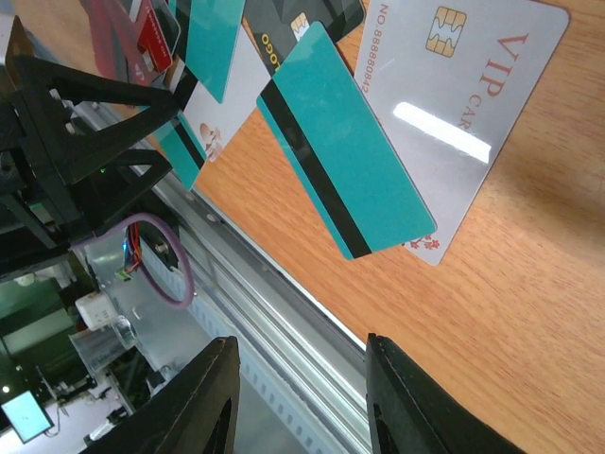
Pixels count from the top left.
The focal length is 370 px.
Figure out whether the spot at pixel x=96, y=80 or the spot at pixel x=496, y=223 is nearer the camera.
the spot at pixel x=496, y=223
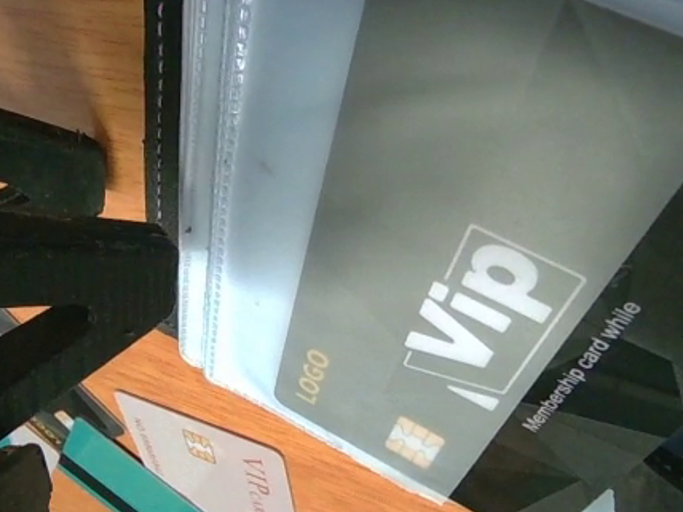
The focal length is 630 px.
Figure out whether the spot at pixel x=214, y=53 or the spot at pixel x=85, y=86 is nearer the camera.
the spot at pixel x=214, y=53
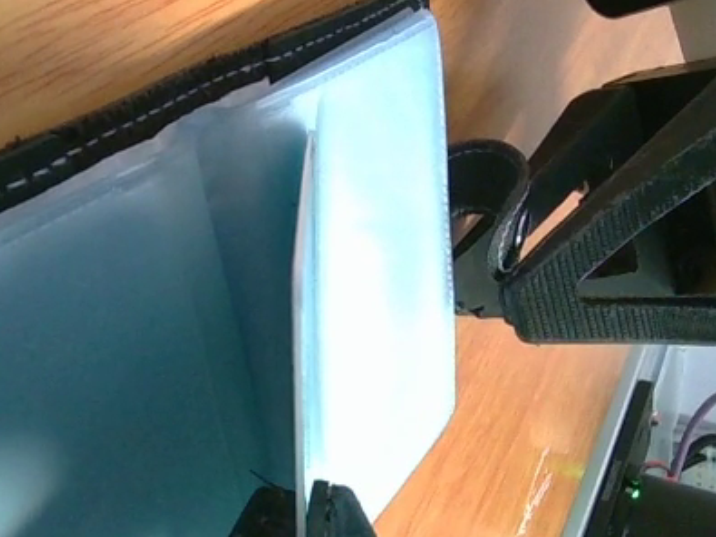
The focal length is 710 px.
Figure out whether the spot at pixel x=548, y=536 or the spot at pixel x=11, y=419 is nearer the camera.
the spot at pixel x=11, y=419
